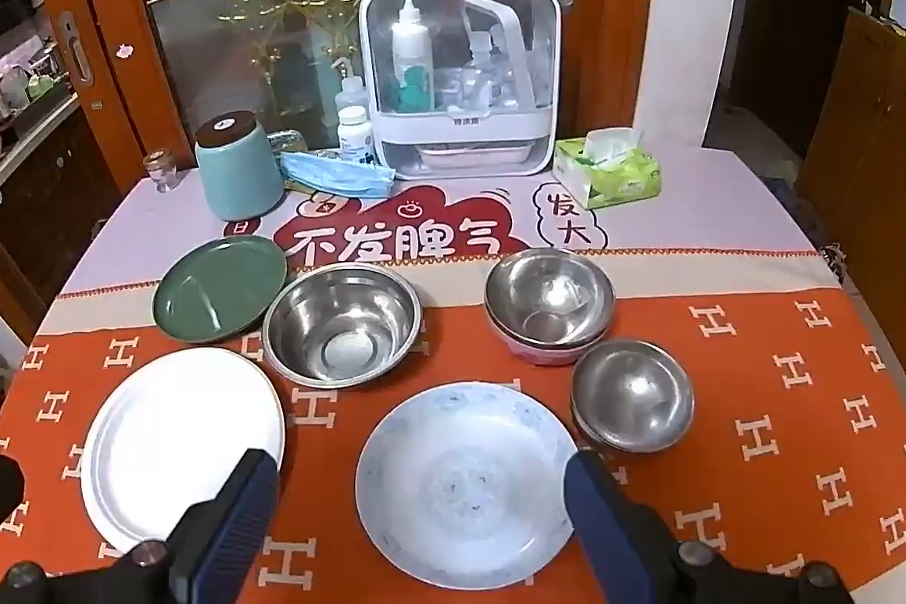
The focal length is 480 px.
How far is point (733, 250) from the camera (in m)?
0.549
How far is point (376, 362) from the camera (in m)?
0.470
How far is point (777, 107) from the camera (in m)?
2.135
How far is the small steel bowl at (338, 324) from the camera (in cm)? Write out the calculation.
True size ≈ 12.9 cm
Edge pixels: (341, 264), (341, 387)
Size in the image = 387 − 264 = 123 px
Depth = focal length × true size / size in the image = 480 × 12.9 / 123 = 50.3 cm
